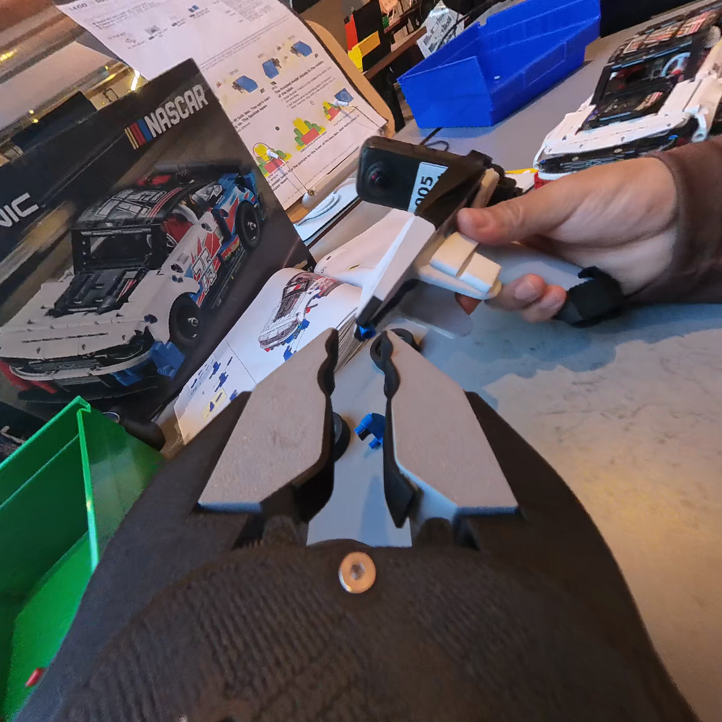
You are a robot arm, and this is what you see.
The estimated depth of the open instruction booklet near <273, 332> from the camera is 352 mm.
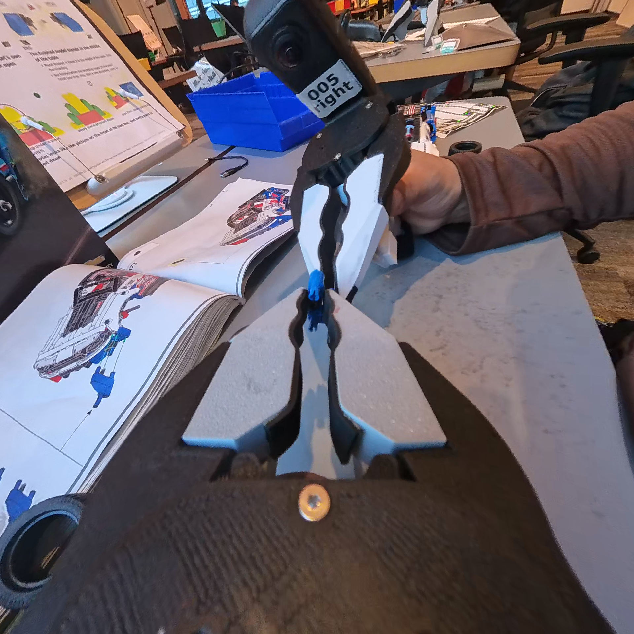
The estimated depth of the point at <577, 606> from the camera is 41 mm.
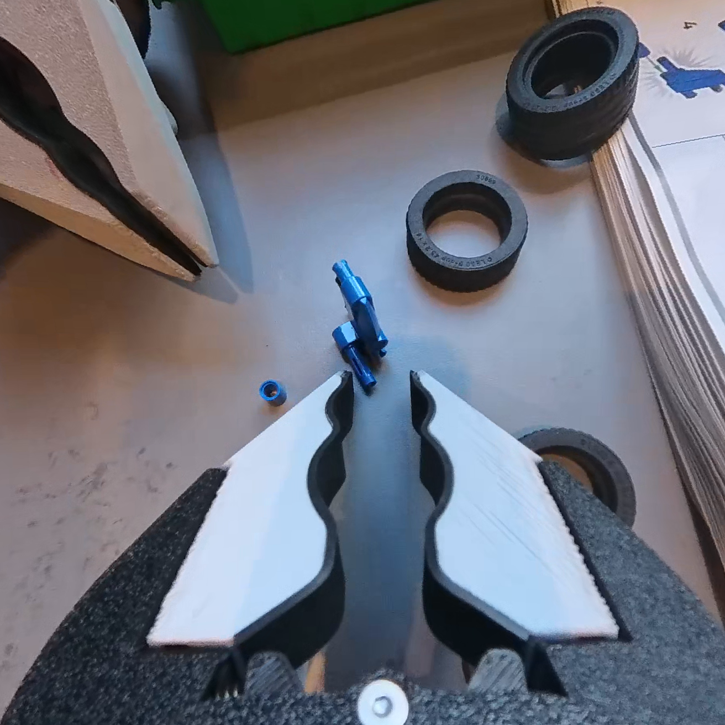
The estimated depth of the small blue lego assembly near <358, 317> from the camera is 144 mm.
